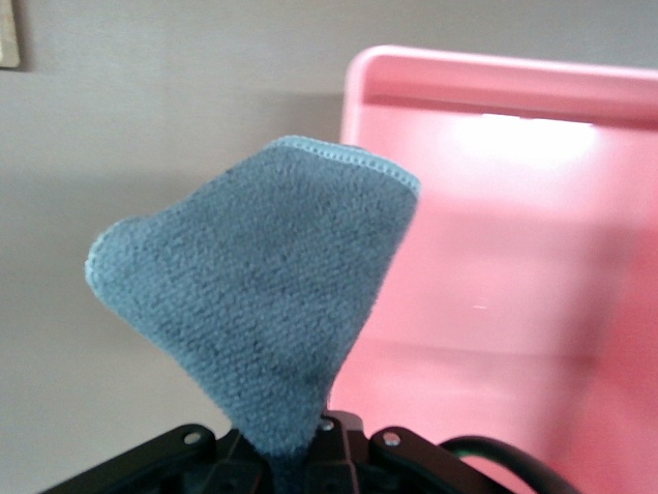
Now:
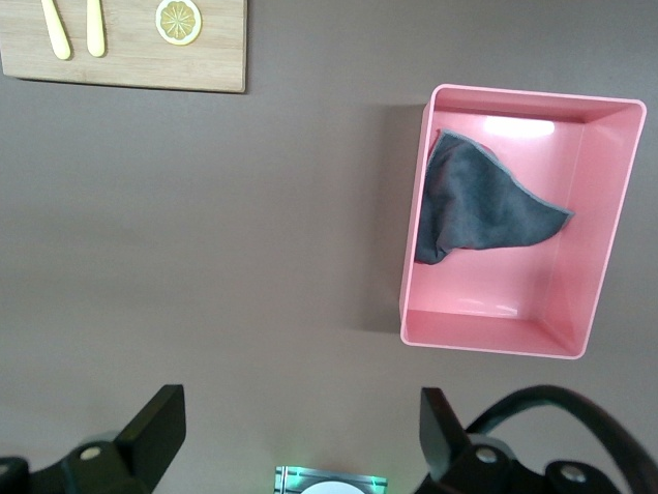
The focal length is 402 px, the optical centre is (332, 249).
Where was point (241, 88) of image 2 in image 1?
[5, 59]
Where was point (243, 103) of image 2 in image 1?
[20, 84]
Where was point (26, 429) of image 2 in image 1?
out of view
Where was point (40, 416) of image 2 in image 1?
out of view
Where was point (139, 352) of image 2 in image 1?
out of view
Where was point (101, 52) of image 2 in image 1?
out of view
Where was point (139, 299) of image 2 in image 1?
out of view
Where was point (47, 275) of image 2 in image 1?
out of view
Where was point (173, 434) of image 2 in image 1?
on the gripper
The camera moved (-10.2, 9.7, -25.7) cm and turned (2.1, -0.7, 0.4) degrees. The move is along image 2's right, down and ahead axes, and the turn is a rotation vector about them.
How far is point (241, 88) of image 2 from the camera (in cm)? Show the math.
In image 1: (5, 59)
Lens distortion: small
With the camera's turn undone = (5, 59) rotated by (-2.1, 0.7, -0.4) degrees = (17, 81)
Parallax in x = 17 − 241 = -224 px
Pixels from centre = 17 − 332 = -315 px
Depth = (focal length × move right − pixels from centre × move ahead) / parallax = (402 × (-10.2) − (-315) × (-25.7)) / (-224) = (-4100.4 − 8095.5) / (-224) = -12195.9 / (-224) = 54.4 cm
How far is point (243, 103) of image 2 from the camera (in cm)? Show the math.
In image 1: (20, 84)
Lens distortion: small
With the camera's turn undone = (20, 84) rotated by (-2.1, 0.7, -0.4) degrees = (31, 104)
Parallax in x = 31 − 243 = -212 px
Pixels from centre = 31 − 332 = -301 px
Depth = (focal length × move right − pixels from centre × move ahead) / parallax = (402 × (-10.2) − (-301) × (-25.7)) / (-212) = (-4100.4 − 7735.7) / (-212) = -11836.1 / (-212) = 55.8 cm
